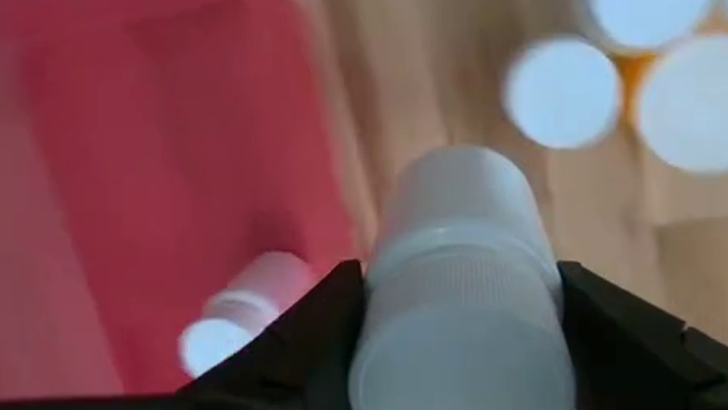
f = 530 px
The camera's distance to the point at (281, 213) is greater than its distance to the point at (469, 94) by 0.041m.
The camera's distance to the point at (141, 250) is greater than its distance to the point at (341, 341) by 0.233m.
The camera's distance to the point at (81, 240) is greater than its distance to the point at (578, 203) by 0.078m.
